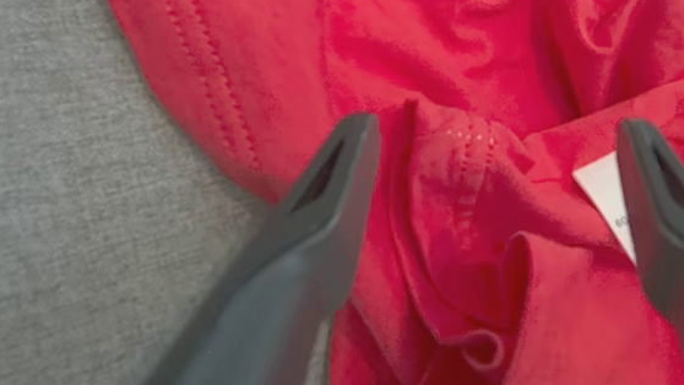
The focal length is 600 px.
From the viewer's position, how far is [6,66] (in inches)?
4.65

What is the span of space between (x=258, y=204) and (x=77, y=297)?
35mm

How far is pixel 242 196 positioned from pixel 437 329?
0.159 ft

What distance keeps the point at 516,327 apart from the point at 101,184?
86 mm

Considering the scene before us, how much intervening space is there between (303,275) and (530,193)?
67mm

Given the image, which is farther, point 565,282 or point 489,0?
point 489,0

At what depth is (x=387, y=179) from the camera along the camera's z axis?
5.39 inches

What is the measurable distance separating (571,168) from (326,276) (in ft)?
0.28

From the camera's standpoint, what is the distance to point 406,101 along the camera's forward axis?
0.14m

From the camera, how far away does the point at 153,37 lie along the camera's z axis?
4.79 inches

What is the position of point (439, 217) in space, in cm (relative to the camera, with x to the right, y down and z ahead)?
(2.2, 0.6, 13.6)

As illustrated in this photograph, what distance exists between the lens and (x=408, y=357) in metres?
0.13

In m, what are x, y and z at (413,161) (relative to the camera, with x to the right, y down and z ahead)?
(0.015, -0.007, 0.128)

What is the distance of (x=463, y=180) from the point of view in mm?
130

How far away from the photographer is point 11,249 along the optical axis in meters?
0.12

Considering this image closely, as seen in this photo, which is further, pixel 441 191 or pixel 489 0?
pixel 489 0

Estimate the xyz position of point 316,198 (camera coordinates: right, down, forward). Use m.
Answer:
(-0.003, 0.001, 0.091)

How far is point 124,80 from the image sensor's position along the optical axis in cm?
12.6

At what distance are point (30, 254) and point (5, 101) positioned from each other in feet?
0.09

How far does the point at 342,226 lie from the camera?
8.8 centimetres
